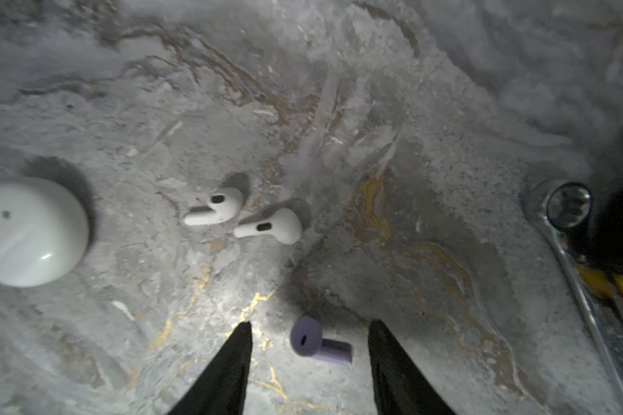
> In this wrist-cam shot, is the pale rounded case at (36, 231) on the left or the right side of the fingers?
left
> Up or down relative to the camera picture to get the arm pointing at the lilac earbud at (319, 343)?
down
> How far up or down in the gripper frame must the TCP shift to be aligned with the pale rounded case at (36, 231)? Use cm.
2.9 centimeters up
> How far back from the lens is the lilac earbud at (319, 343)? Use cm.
11.0 centimeters
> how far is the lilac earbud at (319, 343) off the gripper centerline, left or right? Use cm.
0.5 centimeters right
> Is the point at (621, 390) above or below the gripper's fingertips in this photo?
below
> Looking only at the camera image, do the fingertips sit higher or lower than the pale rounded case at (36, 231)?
lower
